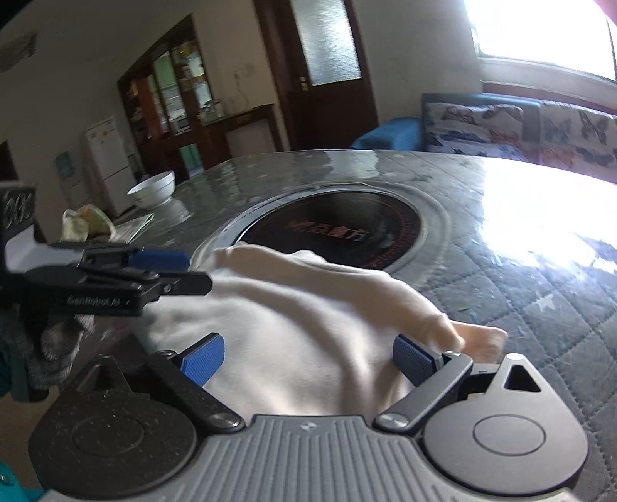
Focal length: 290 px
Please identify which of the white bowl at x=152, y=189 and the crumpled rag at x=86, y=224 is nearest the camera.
the crumpled rag
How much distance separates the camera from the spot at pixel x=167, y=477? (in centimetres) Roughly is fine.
4 cm
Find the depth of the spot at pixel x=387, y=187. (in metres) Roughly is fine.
0.40 m
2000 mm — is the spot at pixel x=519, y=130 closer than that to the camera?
yes
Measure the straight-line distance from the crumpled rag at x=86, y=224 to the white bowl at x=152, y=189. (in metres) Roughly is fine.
0.18 m
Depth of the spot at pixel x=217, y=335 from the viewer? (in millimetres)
122 mm
